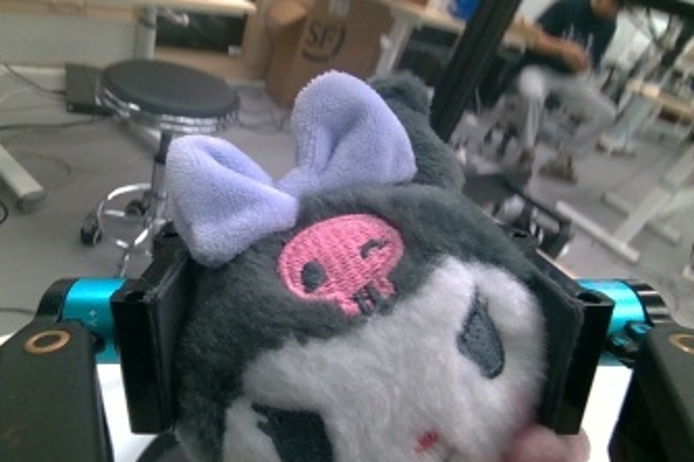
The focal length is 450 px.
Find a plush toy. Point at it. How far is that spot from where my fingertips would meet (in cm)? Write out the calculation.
Where the fingertips would meet: pixel (338, 279), depth: about 11.4 cm
Plush toy: pixel (377, 340), depth: about 7.3 cm
Ahead = object depth - fingertip depth = 7.3 - 11.4 = -4.1 cm
Right of the fingertips: about 0.3 cm
Down from the fingertips: about 0.7 cm
Distance = sqrt(ahead^2 + right^2 + down^2) = sqrt((-4.1)^2 + 0.3^2 + 0.7^2) = 4.2 cm
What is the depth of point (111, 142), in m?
1.711
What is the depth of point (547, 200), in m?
2.741
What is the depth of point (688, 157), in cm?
214.1
